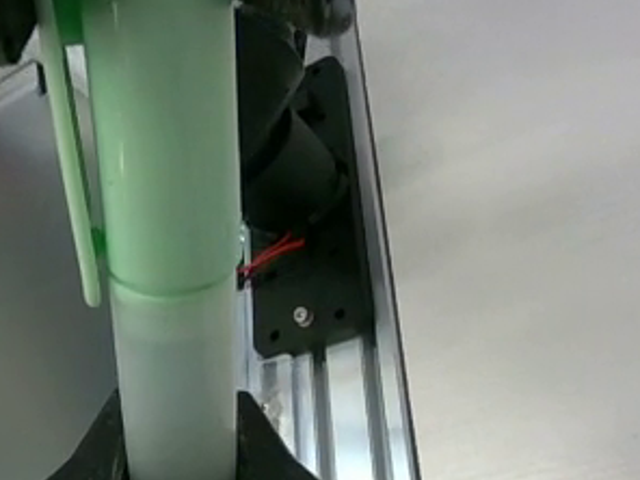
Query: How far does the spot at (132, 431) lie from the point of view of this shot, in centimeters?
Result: That's 9.9 centimeters.
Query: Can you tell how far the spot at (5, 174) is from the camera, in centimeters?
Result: I'd estimate 72.0 centimeters.
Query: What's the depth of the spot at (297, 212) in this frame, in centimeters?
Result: The depth is 47.3 centimeters.
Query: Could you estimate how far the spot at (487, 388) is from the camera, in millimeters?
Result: About 401 millimeters.
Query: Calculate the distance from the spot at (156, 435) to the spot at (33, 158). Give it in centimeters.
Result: Around 65.7 centimeters, point to point.
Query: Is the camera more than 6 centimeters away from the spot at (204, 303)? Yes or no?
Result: yes
